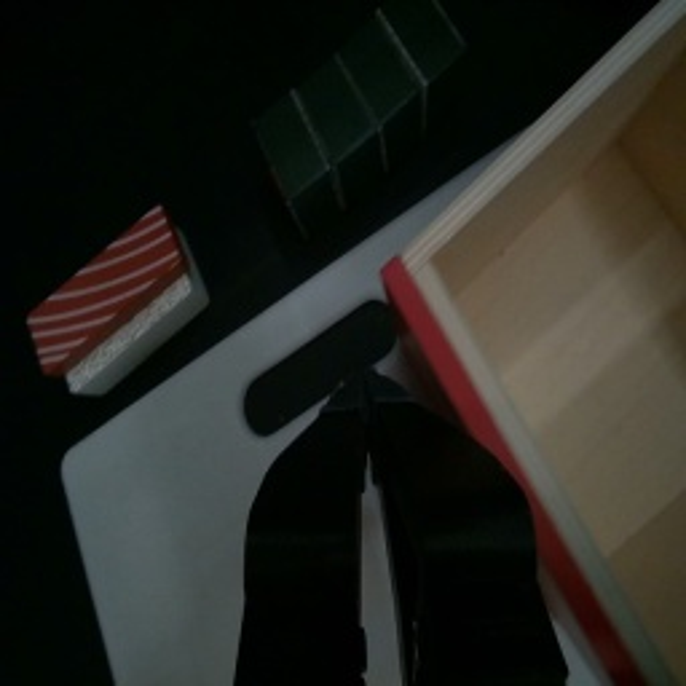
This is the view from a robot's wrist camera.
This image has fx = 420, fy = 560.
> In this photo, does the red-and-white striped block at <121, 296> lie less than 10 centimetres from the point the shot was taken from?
no
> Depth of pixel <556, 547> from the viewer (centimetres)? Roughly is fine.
10 centimetres
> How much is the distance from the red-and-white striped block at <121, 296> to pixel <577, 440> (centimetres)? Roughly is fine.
21 centimetres
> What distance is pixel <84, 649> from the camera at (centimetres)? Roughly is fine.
21 centimetres
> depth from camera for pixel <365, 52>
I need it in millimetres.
187 millimetres
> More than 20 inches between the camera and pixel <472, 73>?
no
